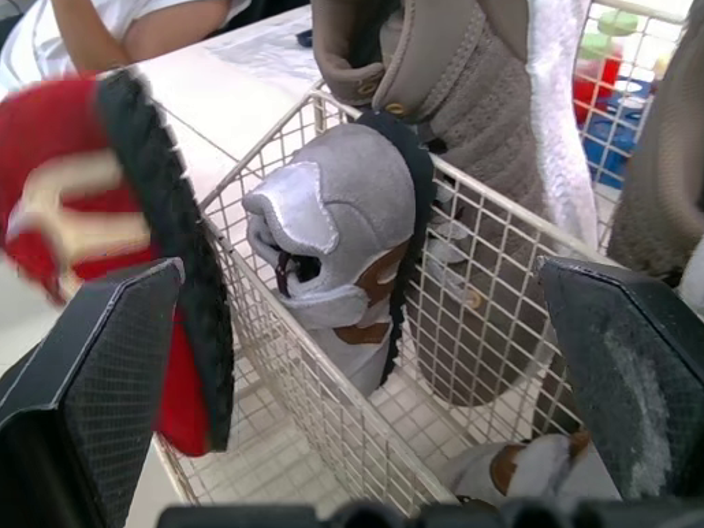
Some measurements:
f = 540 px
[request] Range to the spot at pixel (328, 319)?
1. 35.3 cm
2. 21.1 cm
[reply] 2. 21.1 cm
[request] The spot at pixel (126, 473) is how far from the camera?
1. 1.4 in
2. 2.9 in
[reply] 2. 2.9 in
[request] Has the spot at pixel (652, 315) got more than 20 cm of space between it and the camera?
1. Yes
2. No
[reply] 2. No
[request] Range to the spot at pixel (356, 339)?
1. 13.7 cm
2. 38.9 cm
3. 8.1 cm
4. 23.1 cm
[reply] 4. 23.1 cm
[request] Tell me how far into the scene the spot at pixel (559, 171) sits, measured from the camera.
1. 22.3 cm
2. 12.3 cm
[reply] 1. 22.3 cm
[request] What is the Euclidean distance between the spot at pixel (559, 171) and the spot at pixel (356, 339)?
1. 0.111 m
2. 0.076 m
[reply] 1. 0.111 m
